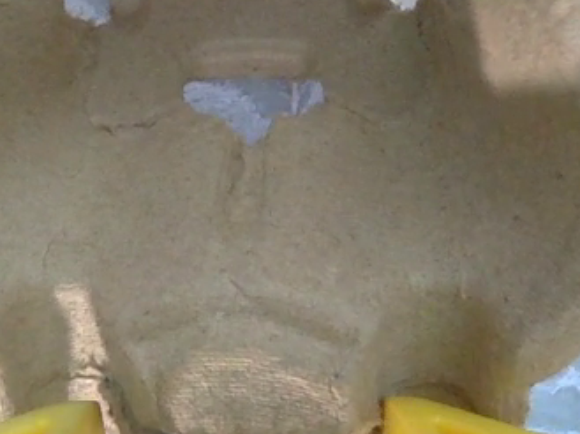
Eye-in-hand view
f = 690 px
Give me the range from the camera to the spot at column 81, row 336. 0.089 m
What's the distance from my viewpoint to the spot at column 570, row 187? 0.080 m
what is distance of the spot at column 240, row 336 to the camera 0.087 m
